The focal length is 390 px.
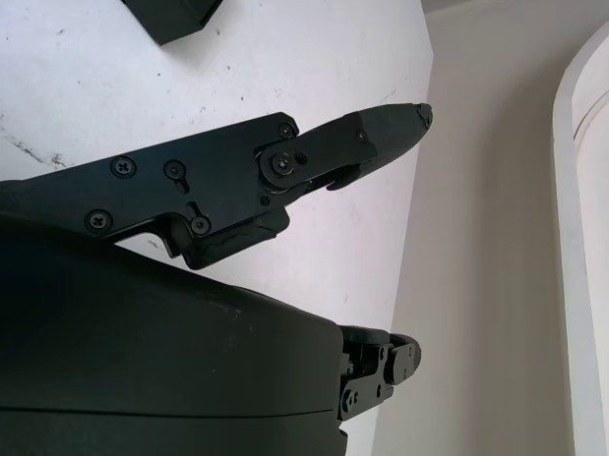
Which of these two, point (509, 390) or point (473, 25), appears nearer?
point (509, 390)

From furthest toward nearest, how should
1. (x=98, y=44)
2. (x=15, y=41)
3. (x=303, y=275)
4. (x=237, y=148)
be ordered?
(x=303, y=275), (x=98, y=44), (x=15, y=41), (x=237, y=148)

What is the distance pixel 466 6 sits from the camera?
1346mm

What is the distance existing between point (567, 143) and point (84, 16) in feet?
2.710

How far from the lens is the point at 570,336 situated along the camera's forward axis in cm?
56.8

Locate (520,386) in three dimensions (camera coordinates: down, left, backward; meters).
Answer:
(0.291, -0.396, -0.694)

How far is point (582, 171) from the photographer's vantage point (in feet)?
3.008

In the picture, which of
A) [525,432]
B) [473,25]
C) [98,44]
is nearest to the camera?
[98,44]

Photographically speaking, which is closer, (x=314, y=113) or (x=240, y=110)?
(x=240, y=110)

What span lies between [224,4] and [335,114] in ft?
0.673

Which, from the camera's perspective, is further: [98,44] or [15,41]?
[98,44]

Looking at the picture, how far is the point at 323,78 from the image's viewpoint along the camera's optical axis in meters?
0.443

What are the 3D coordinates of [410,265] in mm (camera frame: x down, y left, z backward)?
(90, -253, -916)

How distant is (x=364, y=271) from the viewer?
0.577 m

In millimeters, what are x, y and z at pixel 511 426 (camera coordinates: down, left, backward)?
(349, -364, -668)

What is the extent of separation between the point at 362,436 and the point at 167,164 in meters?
0.637

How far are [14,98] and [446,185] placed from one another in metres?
0.968

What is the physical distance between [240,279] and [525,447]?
62.5cm

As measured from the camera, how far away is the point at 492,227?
87.9 cm

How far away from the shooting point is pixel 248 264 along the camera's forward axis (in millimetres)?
334

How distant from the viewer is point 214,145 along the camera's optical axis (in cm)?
8.3

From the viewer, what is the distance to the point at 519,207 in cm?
86.9

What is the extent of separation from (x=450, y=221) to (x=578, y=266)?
13.87 inches
